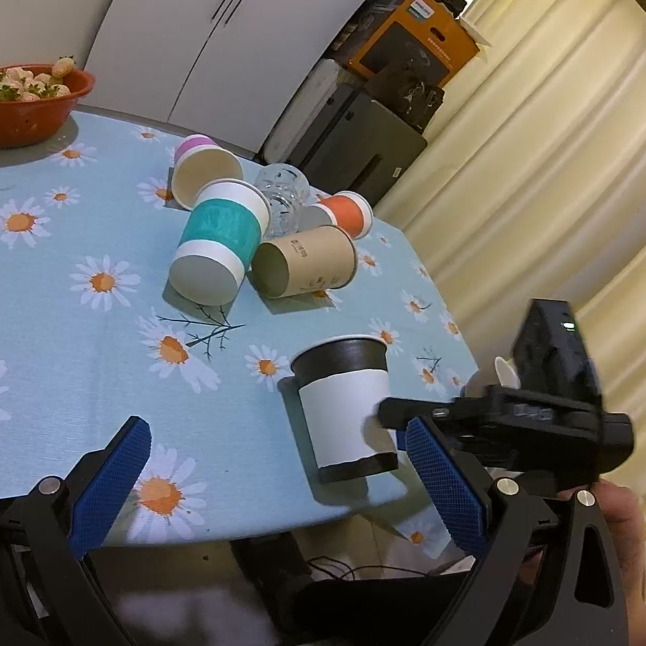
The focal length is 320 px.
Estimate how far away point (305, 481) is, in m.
0.207
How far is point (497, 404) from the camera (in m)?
0.125
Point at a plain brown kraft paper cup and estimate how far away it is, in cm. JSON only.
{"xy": [312, 260], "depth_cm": 27.9}
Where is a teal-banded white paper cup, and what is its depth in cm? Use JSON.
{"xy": [225, 227], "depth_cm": 22.7}
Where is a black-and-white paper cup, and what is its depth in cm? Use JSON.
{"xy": [341, 375], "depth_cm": 20.1}
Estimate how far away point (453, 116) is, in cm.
96.4
